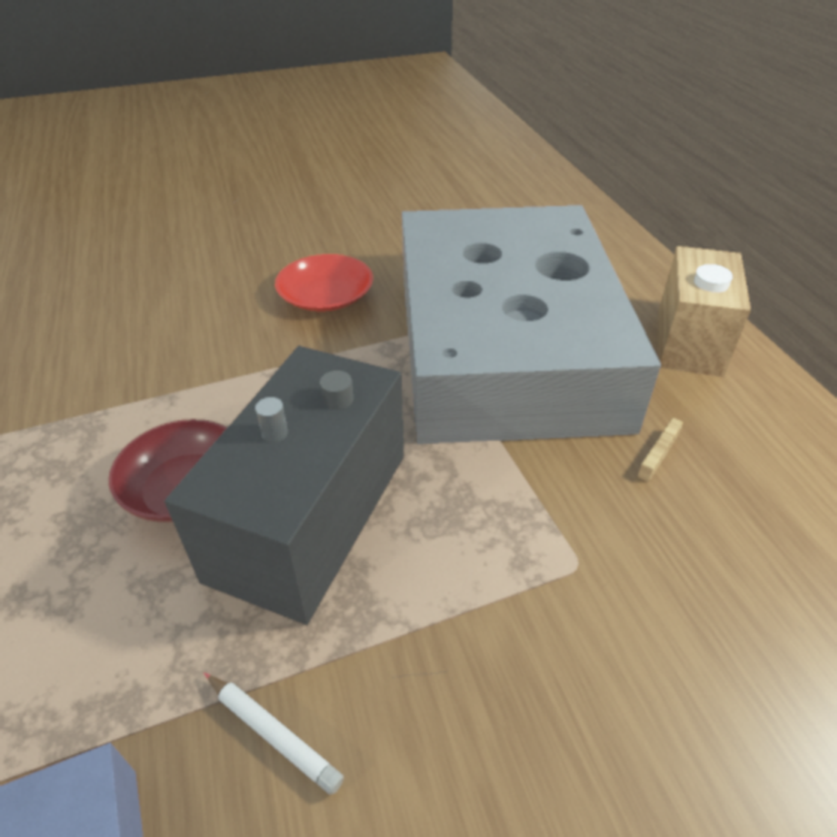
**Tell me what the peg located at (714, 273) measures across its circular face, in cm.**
2.4

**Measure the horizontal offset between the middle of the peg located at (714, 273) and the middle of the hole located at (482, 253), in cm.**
17.3

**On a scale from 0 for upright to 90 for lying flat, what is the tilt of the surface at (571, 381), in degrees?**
0

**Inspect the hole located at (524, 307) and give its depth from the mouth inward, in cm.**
1.4

